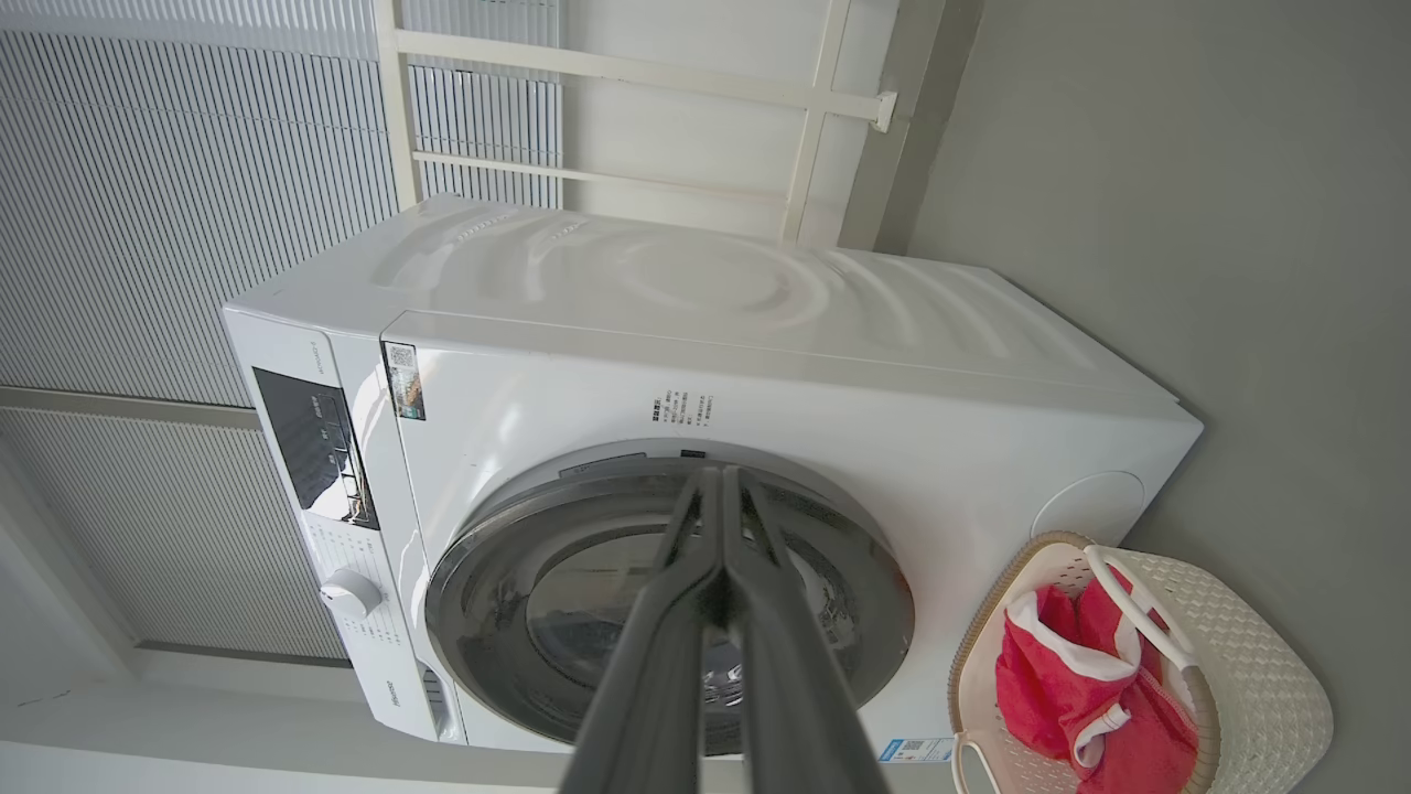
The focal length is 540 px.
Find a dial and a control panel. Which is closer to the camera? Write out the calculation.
Dial: at (351, 593), depth ≈ 56.4 cm
Control panel: at (315, 448), depth ≈ 47.8 cm
Comparison: 47.8 < 56.4
Answer: control panel
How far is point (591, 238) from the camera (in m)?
0.75
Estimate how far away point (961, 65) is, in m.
1.00
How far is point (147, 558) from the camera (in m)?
1.87
